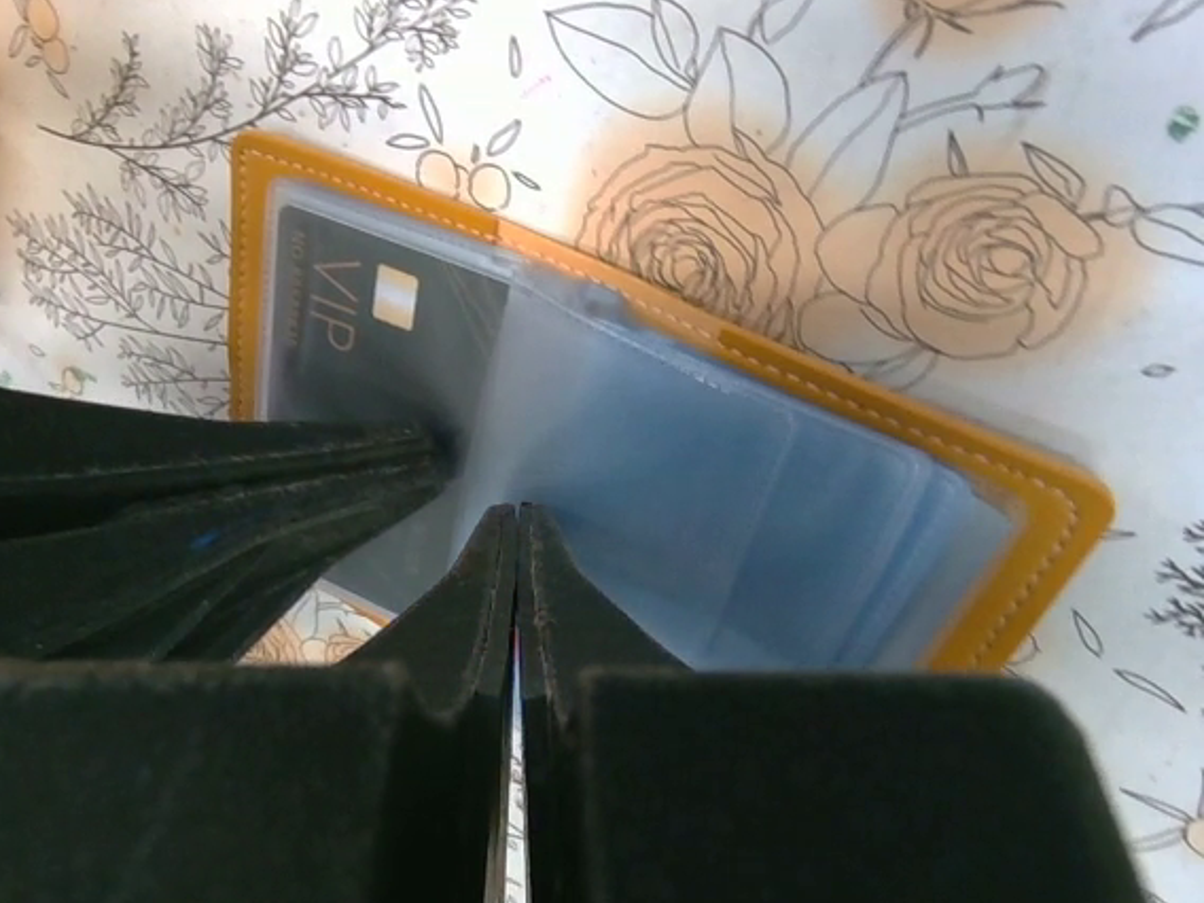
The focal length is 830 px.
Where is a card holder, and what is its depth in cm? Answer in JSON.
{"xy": [776, 511], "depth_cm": 13.5}
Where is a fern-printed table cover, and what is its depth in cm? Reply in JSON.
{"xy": [891, 130], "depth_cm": 11.2}
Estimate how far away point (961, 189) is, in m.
0.11
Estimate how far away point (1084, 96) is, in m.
0.10
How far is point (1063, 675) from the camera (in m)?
0.13
